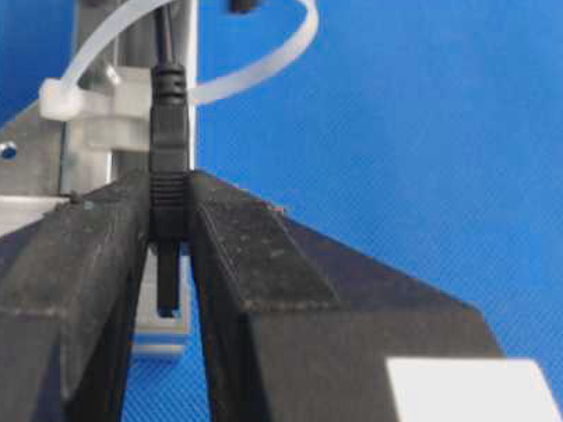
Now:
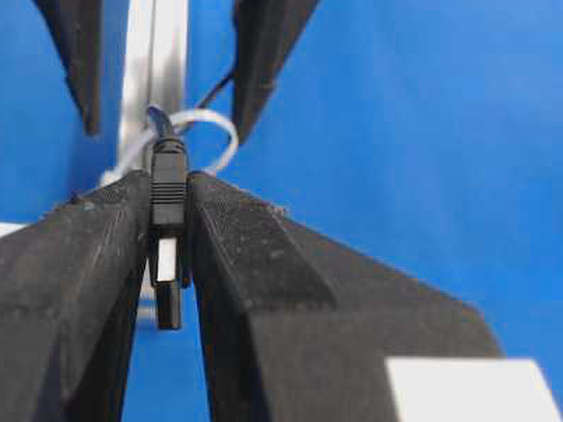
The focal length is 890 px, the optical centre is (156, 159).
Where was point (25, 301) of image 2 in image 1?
on the gripper
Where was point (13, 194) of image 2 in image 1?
out of view
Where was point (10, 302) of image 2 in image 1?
on the gripper
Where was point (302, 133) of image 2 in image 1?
out of view
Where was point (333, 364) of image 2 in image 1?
on the gripper
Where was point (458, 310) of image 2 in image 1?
on the gripper
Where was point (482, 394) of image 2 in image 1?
on the gripper
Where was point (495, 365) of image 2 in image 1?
on the gripper
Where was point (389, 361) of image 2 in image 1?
on the gripper
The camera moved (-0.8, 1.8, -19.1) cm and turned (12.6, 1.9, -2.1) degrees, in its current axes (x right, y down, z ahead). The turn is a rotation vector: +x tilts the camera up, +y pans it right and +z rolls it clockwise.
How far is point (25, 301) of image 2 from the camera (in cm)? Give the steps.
In image 1: it moves with the camera, so can't triangulate
Depth by eye ≈ 8.1 cm
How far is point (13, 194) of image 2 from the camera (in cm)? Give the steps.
In image 1: out of view, so can't triangulate
Depth by eye ≈ 41.5 cm
